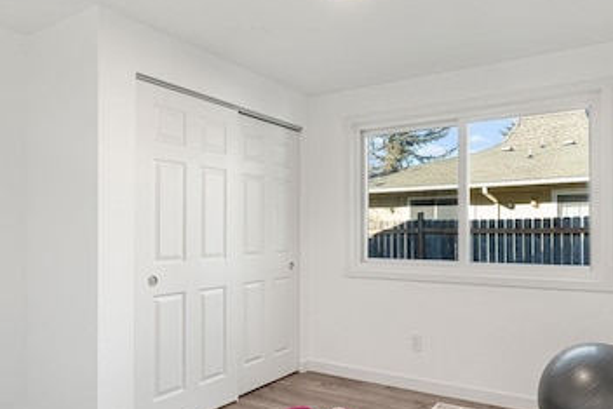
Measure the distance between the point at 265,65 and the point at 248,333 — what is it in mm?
1965

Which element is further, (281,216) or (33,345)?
(281,216)

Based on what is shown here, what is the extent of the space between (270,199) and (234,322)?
1.01 m

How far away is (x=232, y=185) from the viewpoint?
344 cm

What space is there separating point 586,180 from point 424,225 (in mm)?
1208

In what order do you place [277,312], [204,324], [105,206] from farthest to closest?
[277,312], [204,324], [105,206]

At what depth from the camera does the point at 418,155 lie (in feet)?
12.1

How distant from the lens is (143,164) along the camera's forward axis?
2.86 m

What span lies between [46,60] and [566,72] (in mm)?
3192

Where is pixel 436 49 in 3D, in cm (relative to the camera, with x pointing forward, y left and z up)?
(304, -86, 101)

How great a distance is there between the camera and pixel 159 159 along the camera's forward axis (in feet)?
9.71

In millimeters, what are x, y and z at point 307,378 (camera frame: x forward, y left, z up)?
(3803, -23, -1449)

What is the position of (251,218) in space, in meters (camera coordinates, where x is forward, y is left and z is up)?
(3.61, 0.39, -0.12)

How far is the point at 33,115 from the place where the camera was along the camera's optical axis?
3042 mm

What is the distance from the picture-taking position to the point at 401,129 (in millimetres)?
3758

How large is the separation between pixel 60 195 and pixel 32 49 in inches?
37.4

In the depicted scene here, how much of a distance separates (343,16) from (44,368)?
104 inches

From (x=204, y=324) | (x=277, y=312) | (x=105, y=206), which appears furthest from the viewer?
(x=277, y=312)

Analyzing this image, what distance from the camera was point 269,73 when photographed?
11.9 feet

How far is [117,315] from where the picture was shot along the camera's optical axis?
2.65 meters

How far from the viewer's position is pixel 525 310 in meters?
2.97

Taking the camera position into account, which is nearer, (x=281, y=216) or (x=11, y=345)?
(x=11, y=345)
